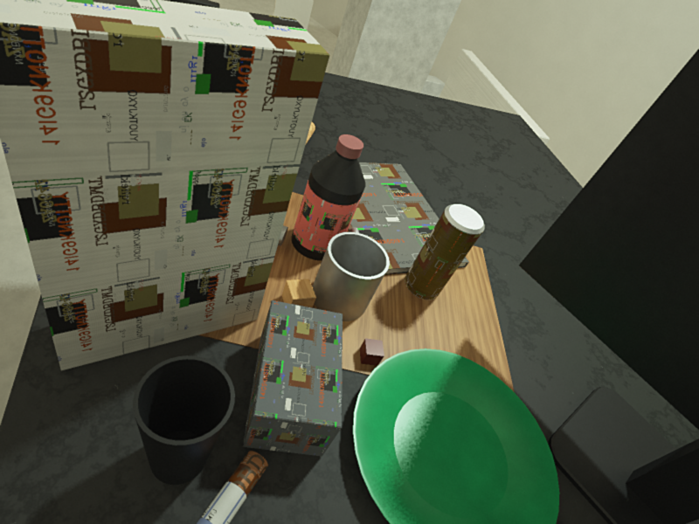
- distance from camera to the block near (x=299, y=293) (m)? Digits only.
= 0.515
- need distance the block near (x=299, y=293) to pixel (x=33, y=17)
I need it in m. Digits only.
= 0.350
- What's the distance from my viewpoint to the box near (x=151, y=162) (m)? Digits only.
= 0.294
